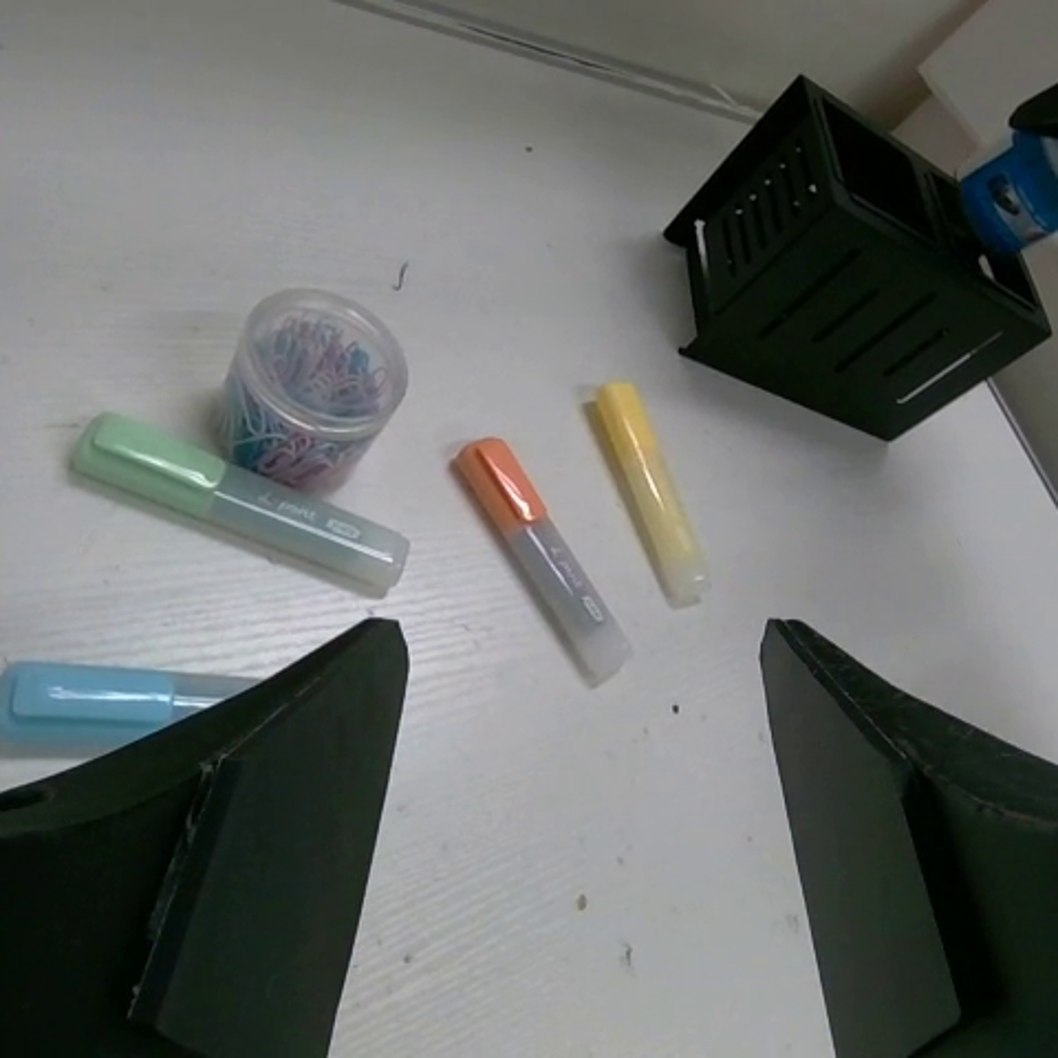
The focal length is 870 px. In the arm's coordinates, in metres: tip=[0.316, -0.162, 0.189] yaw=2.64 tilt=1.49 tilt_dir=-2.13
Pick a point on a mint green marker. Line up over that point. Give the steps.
Mint green marker: at (120, 452)
Spot straight below the gripper: (293, 859)
Offset right in the picture ≈ -0.087 m
Offset up in the picture ≈ 0.118 m
Picture right, in the arm's axes = (cos(yaw), sin(yaw)) = (cos(2.64), sin(2.64)) = (-0.877, 0.481)
Picture up, in the arm's axes = (-sin(yaw), cos(yaw)) = (-0.481, -0.877)
Move = offset right × picture right + offset up × picture up = -0.087 × (-0.877, 0.481) + 0.118 × (-0.481, -0.877) = (0.020, -0.145) m
Target = tip + move = (0.316, -0.162) + (0.020, -0.145) = (0.336, -0.307) m
Length of the move = √(0.020² + (-0.145)²) = 0.146 m
Lined up to begin with (within 0.02 m)? 0.146 ≥ 0.02, so no
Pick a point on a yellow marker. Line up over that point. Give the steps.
Yellow marker: at (635, 446)
Spot straight below the gripper: (293, 859)
Offset right in the picture ≈ 0.125 m
Offset up in the picture ≈ 0.213 m
Picture right, in the arm's axes = (cos(yaw), sin(yaw)) = (cos(2.64), sin(2.64)) = (-0.877, 0.481)
Picture up, in the arm's axes = (-sin(yaw), cos(yaw)) = (-0.481, -0.877)
Move = offset right × picture right + offset up × picture up = 0.125 × (-0.877, 0.481) + 0.213 × (-0.481, -0.877) = (-0.212, -0.127) m
Target = tip + move = (0.316, -0.162) + (-0.212, -0.127) = (0.104, -0.289) m
Length of the move = √((-0.212)² + (-0.127)²) = 0.247 m
Lined up to begin with (within 0.02 m)? 0.247 ≥ 0.02, so no
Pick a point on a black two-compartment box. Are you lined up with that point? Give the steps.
Black two-compartment box: at (851, 296)
Spot straight below the gripper: (293, 859)
Offset right in the picture ≈ 0.224 m
Offset up in the picture ≈ 0.313 m
Picture right, in the arm's axes = (cos(yaw), sin(yaw)) = (cos(2.64), sin(2.64)) = (-0.877, 0.481)
Picture up, in the arm's axes = (-sin(yaw), cos(yaw)) = (-0.481, -0.877)
Move = offset right × picture right + offset up × picture up = 0.224 × (-0.877, 0.481) + 0.313 × (-0.481, -0.877) = (-0.347, -0.167) m
Target = tip + move = (0.316, -0.162) + (-0.347, -0.167) = (-0.031, -0.329) m
Length of the move = √((-0.347)² + (-0.167)²) = 0.385 m
Lined up (within 0.02 m)? 0.385 ≥ 0.02, so no
